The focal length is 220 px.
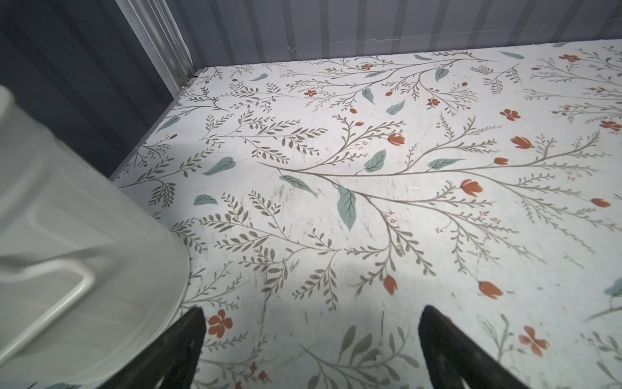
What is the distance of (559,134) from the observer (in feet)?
0.635

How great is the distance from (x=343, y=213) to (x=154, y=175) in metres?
0.192

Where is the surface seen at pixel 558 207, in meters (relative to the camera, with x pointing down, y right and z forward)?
(0.009, 0.176, 0.154)

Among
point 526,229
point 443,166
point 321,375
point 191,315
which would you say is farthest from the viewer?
point 443,166

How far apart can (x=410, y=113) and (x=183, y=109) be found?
0.280 metres

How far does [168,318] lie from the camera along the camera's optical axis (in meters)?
0.131

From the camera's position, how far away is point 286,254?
0.154m

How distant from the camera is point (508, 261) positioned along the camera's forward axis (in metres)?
0.136

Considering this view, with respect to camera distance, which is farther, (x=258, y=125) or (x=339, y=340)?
(x=258, y=125)

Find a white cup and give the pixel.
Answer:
(67,269)

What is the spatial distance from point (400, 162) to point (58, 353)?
0.741ft

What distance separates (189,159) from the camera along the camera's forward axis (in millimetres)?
228

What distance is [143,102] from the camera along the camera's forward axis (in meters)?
0.328

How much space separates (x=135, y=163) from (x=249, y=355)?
221mm

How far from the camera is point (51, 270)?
0.074 meters

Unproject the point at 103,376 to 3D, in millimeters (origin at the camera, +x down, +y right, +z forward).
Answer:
(88, -108, 113)

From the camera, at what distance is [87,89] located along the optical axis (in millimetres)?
264

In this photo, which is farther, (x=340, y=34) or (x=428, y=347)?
(x=340, y=34)
